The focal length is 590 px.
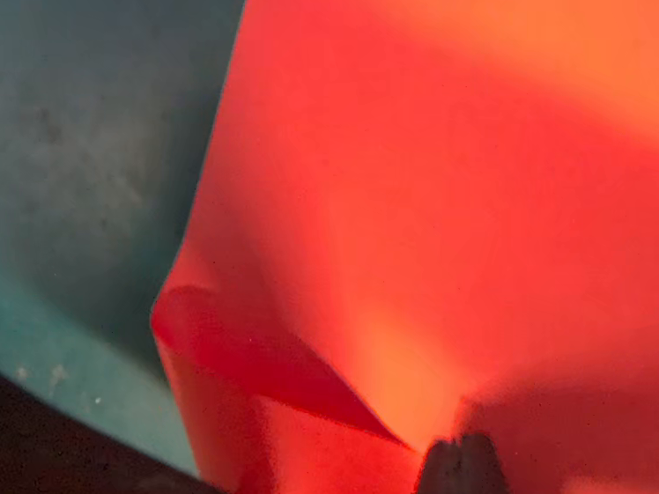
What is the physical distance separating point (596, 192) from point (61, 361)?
12.1cm

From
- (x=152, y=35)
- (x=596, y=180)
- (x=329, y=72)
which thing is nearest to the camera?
(x=596, y=180)

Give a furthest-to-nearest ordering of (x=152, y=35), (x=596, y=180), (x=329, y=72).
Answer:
1. (x=152, y=35)
2. (x=329, y=72)
3. (x=596, y=180)

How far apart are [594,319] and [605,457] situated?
1.9cm

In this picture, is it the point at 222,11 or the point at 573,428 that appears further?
the point at 222,11

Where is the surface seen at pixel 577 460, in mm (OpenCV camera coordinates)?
(38, 30, 90)

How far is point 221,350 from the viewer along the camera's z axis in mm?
117

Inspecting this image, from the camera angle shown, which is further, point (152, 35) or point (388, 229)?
point (152, 35)

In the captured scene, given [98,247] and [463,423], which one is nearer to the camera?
[463,423]

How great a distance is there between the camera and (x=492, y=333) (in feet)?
0.306

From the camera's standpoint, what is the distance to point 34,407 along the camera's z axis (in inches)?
3.74

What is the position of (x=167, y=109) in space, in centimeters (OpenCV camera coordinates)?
(-3.1, -2.6, 12.4)

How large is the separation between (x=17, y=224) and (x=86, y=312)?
2.7 centimetres

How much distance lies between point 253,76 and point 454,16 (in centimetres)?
4.0

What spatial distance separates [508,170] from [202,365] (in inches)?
2.50

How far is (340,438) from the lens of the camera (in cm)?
10.6

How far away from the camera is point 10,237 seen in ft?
0.501

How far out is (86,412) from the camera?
0.147m

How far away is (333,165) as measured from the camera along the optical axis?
104mm

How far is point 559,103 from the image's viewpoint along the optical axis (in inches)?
3.21

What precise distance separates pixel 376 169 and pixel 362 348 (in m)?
0.029

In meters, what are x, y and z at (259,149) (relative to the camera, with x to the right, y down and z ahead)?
(-0.012, -0.017, 0.112)

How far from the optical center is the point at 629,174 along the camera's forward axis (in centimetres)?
7.8
